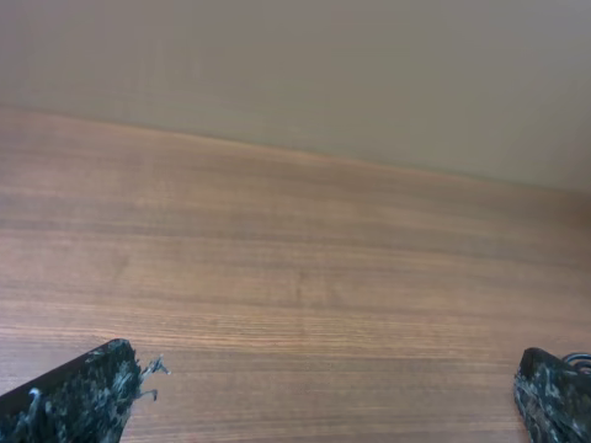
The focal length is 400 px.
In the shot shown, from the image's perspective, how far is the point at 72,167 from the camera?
492mm

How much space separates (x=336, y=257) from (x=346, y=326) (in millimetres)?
97

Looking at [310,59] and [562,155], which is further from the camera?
[562,155]

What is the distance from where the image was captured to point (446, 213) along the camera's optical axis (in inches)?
22.36

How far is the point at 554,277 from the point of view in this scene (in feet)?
1.593

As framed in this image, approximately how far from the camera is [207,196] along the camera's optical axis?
1.622ft

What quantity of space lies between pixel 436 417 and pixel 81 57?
0.597m

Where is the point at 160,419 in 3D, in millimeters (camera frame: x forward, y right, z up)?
(272, -89, -131)

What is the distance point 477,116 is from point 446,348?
424 mm

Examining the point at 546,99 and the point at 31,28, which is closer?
the point at 31,28

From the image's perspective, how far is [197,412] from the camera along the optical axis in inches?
11.01

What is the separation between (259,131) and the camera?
2.059ft

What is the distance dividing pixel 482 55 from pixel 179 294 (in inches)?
20.95

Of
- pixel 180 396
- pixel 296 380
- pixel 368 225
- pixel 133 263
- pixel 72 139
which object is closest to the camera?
pixel 180 396

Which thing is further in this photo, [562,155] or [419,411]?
[562,155]

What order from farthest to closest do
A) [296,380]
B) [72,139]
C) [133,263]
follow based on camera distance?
[72,139]
[133,263]
[296,380]

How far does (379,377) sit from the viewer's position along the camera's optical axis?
12.80 inches

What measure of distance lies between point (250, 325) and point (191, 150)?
1.043ft

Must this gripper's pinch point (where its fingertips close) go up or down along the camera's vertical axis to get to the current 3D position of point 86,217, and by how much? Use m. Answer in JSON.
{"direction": "up", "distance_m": 0.038}

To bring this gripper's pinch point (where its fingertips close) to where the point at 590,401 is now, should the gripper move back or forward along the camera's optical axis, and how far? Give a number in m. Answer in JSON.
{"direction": "back", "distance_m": 0.029}

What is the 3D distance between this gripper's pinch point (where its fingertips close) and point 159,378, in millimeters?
240

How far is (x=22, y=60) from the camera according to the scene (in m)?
0.554

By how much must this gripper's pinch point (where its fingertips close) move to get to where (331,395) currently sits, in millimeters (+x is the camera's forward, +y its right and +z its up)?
(210, 21, -100)

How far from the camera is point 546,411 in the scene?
7.9 cm

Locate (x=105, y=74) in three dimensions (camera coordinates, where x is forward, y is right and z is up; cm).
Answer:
(56.9, -25.9, 20.1)

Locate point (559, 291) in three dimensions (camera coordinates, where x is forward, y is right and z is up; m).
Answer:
(0.463, 0.326, -0.086)

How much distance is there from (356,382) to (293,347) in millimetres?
59
